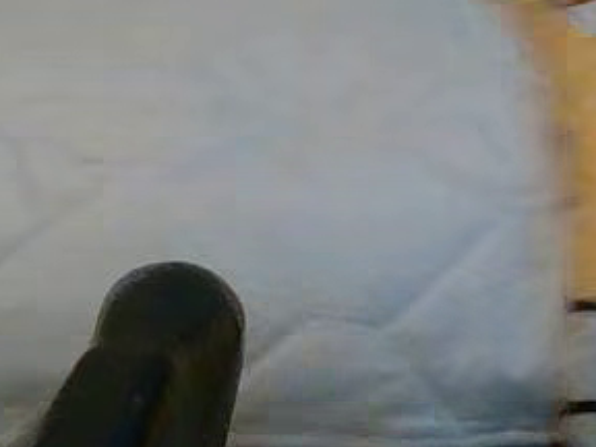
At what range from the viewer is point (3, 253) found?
384mm

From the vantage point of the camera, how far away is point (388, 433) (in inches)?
14.22

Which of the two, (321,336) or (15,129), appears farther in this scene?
(15,129)

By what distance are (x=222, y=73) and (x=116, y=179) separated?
115mm

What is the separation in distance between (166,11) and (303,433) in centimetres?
32.3

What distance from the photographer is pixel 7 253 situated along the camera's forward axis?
1.260 feet

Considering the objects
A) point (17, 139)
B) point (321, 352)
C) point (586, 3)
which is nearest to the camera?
point (321, 352)

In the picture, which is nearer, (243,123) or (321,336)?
(321,336)

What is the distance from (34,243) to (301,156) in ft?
0.44

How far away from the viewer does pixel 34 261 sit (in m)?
0.38

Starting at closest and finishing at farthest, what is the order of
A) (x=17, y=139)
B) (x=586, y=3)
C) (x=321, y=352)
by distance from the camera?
(x=321, y=352)
(x=17, y=139)
(x=586, y=3)

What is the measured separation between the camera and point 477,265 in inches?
15.10

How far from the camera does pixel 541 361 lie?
36.6 cm

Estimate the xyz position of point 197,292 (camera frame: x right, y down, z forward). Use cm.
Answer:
(-1.1, 0.8, 9.7)

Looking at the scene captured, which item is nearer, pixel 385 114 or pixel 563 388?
pixel 563 388

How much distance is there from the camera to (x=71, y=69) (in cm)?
50.1

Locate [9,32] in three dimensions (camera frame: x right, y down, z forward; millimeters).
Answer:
(-176, -117, 536)

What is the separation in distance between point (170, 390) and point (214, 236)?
1.032 feet

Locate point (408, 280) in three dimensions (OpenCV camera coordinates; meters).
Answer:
(0.050, 0.026, 0.378)

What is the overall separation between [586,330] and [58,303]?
232 millimetres

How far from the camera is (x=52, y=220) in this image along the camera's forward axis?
396mm

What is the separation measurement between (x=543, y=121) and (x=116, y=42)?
0.859 feet

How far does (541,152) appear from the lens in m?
0.44
